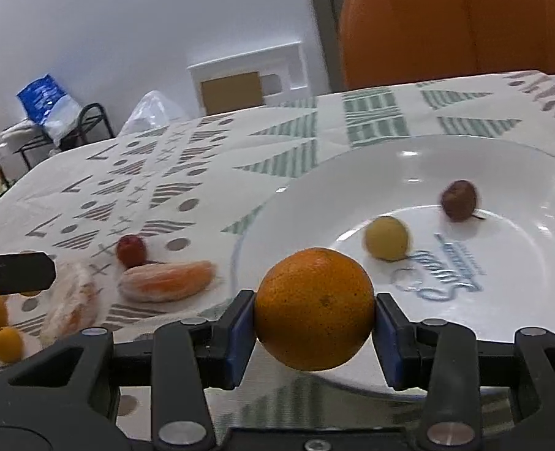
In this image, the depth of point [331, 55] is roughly 163 centimetres.
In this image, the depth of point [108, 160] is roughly 53 centimetres.
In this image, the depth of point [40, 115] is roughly 174 centimetres.
